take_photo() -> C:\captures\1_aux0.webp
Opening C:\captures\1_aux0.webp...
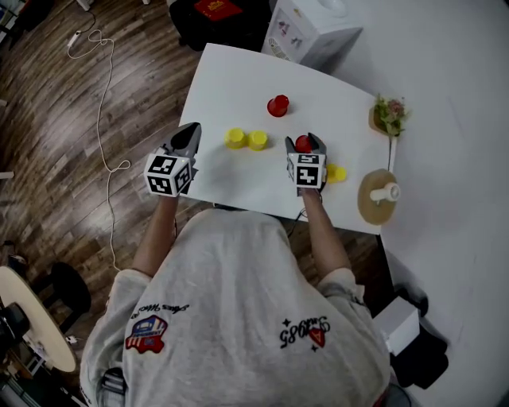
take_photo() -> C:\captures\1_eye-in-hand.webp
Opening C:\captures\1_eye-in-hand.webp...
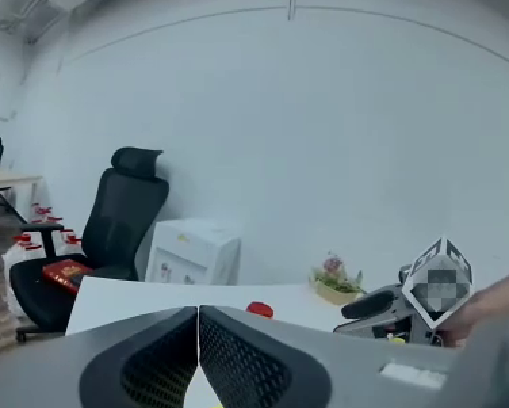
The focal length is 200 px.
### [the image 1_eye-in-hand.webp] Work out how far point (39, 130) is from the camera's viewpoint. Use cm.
152.4

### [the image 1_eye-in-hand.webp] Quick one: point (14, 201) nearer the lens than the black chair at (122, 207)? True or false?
False.

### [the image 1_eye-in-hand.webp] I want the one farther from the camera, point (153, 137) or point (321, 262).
point (153, 137)

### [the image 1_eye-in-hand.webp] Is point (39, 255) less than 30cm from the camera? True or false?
False.

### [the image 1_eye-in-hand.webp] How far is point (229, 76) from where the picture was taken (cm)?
103.2

